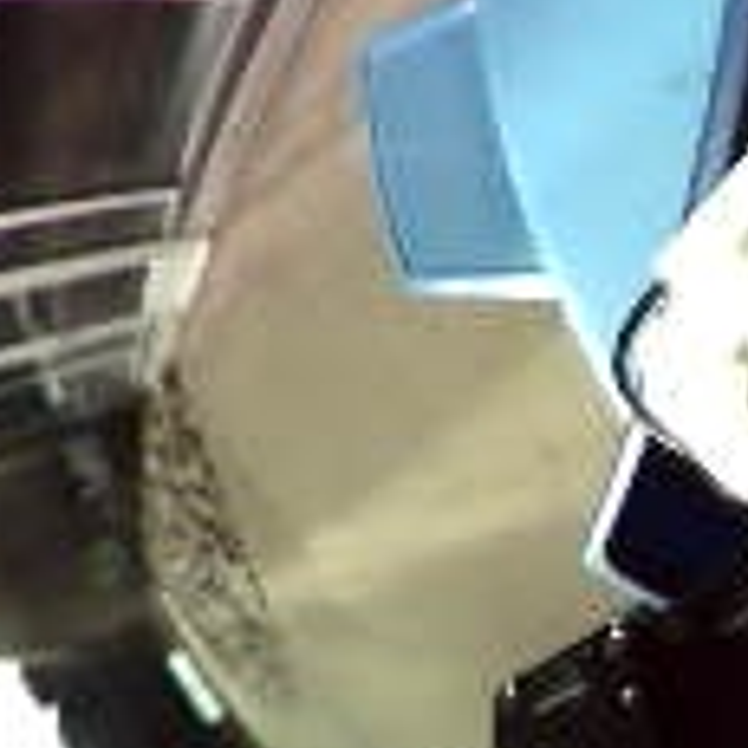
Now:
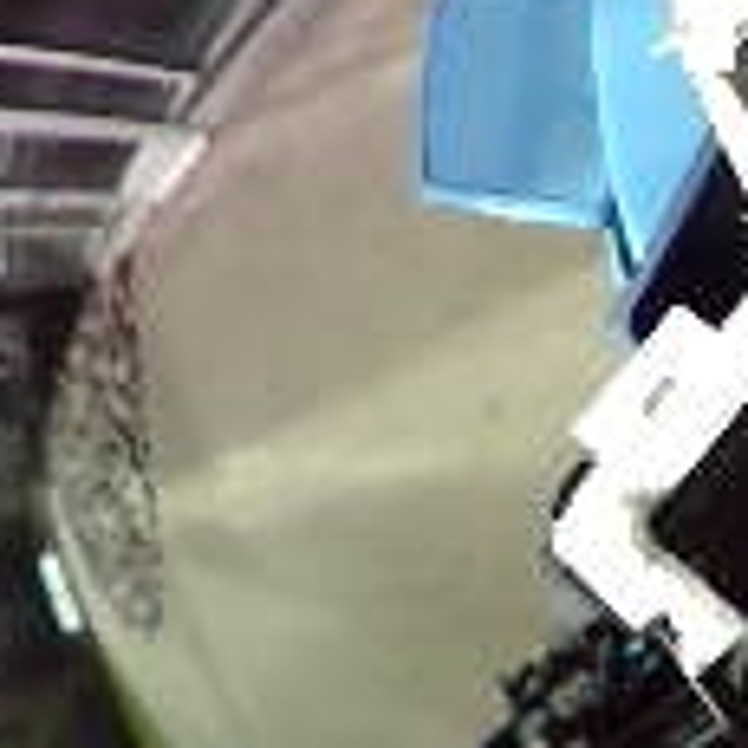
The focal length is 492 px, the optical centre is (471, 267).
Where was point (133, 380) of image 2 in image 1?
[208, 480]
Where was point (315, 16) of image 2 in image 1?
[272, 98]
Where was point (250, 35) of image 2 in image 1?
[216, 136]
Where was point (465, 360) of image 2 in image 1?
[510, 410]
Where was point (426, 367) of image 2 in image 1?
[475, 423]
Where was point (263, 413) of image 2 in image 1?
[336, 491]
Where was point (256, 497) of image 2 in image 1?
[353, 570]
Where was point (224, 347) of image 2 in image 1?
[283, 436]
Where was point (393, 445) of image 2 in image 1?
[465, 502]
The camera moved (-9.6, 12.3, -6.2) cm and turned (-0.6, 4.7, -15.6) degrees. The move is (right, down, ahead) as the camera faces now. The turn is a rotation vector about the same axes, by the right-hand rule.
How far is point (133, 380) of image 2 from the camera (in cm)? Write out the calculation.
Same point in image 1: (208, 480)
Lens distortion: too large to triangulate
Depth ≈ 337.7 cm
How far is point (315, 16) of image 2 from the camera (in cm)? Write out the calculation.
Same point in image 1: (272, 98)
Lens distortion: too large to triangulate
Depth ≈ 186.7 cm
